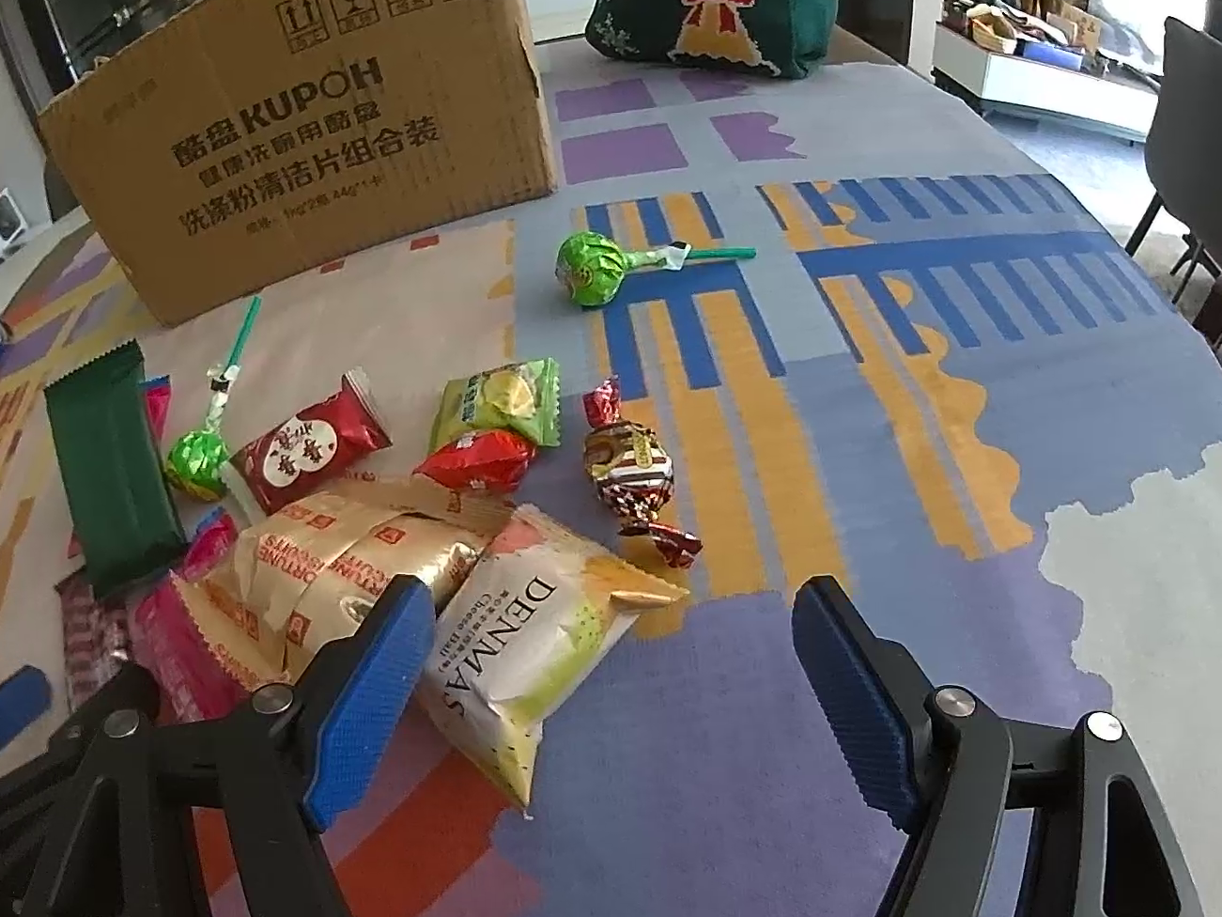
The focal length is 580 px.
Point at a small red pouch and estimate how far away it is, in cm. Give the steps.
Pixel: (474, 462)
Edge pixels: (426, 458), (531, 462)
Size in the image = √((531 − 426)² + (462 − 458)²) = 105 px
True size ≈ 2.7 cm
Depth = focal length × true size ÷ size in the image = 580 × 2.7 ÷ 105 = 14.9 cm
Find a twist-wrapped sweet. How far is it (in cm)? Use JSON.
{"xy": [634, 476], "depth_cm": 14.1}
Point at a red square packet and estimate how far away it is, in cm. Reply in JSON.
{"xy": [315, 453], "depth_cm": 16.0}
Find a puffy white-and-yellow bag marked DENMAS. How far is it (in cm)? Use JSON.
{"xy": [531, 650], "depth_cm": 10.6}
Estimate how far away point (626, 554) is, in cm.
14.6
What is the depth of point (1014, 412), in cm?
15.6
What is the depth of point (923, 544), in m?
0.14
